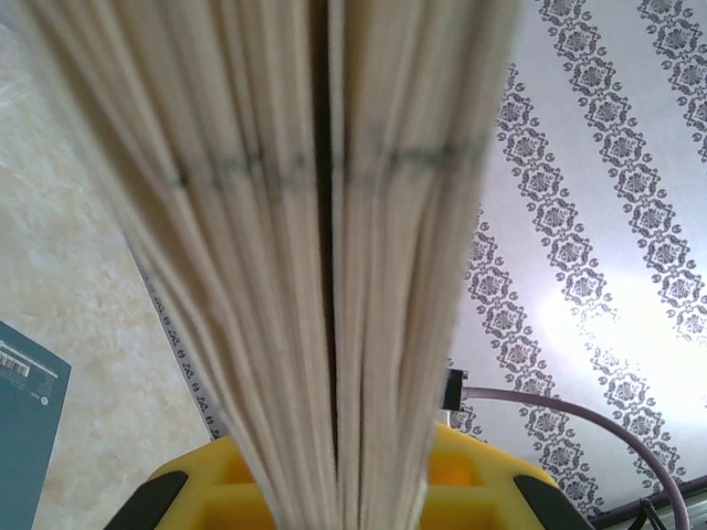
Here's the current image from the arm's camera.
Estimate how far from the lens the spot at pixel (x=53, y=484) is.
357 millimetres.
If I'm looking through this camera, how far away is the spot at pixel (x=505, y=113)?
608 millimetres.
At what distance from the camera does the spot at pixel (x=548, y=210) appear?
623 millimetres.
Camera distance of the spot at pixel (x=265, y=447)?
57 millimetres.
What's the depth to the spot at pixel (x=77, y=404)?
416 millimetres.
